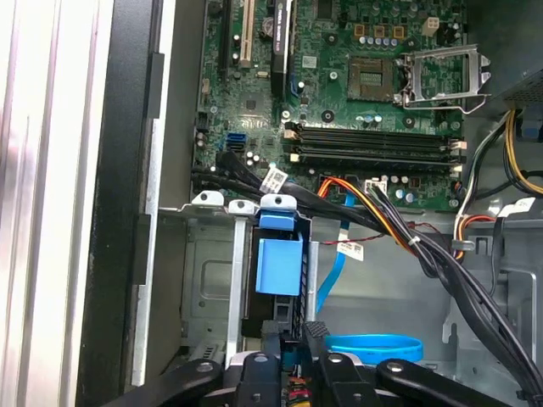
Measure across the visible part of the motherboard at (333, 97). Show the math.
Actual size ~ 23.1 cm
Edge pixels: (200, 89), (454, 105)
Size in pixels = sqrt((454 - 200)**2 + (105 - 89)**2) = 255 px
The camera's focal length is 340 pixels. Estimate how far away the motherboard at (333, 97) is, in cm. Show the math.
Distance from the camera = focal length * actual size / size in pixels = 340 * 23.1 / 255 = 30.8 cm
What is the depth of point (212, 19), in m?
0.32
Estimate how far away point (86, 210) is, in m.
0.32
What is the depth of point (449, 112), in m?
0.31
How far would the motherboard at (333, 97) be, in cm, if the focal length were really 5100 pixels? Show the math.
Distance from the camera = focal length * actual size / size in pixels = 5100 * 23.1 / 255 = 462.0 cm
